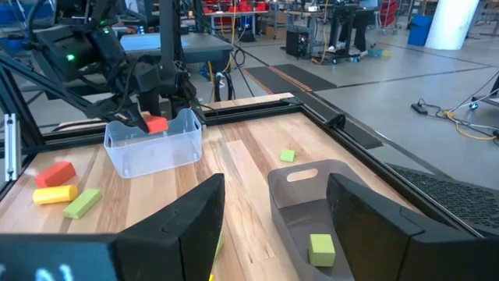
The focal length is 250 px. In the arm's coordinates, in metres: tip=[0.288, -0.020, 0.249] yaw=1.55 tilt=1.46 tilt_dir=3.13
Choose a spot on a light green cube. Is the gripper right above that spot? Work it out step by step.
Light green cube: at (321, 249)
Where the gripper would land: below the picture
Gap right in the picture ≈ 0.070 m
Gap up in the picture ≈ 0.146 m
Picture right, in the arm's axes = (cos(yaw), sin(yaw)) = (cos(1.55), sin(1.55)) = (0.021, 1.000)
Picture up, in the arm's axes = (-sin(yaw), cos(yaw)) = (-1.000, 0.021)
Move = gap right × picture right + gap up × picture up = 0.070 × (0.021, 1.000) + 0.146 × (-1.000, 0.021) = (-0.145, 0.073) m
New position = tip + move = (0.288, -0.020) + (-0.145, 0.073) = (0.143, 0.053) m
Distance to move = √((-0.145)² + 0.073²) = 0.162 m
Lined up (within 0.02 m)? 0.162 ≥ 0.02, so no
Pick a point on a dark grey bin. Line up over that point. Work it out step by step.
Dark grey bin: at (296, 204)
Where the gripper would land: below the picture
Gap right in the picture ≈ 0.055 m
Gap up in the picture ≈ 0.263 m
Picture right, in the arm's axes = (cos(yaw), sin(yaw)) = (cos(1.55), sin(1.55)) = (0.021, 1.000)
Picture up, in the arm's axes = (-sin(yaw), cos(yaw)) = (-1.000, 0.021)
Move = gap right × picture right + gap up × picture up = 0.055 × (0.021, 1.000) + 0.263 × (-1.000, 0.021) = (-0.262, 0.061) m
New position = tip + move = (0.288, -0.020) + (-0.262, 0.061) = (0.026, 0.041) m
Distance to move = √((-0.262)² + 0.061²) = 0.269 m
Lined up before the move (within 0.02 m)? 0.269 ≥ 0.02, so no
